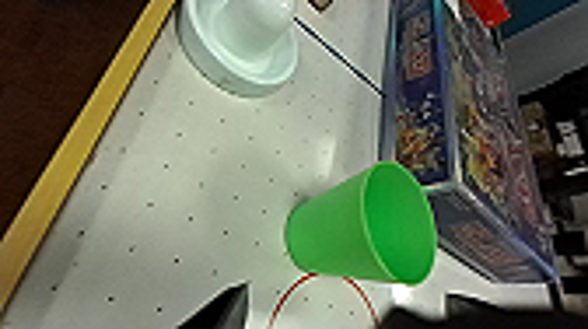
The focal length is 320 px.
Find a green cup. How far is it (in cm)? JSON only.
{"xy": [362, 232], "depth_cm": 17.3}
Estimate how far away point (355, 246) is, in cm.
18.0
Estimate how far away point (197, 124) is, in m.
0.222
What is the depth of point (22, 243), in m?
0.133
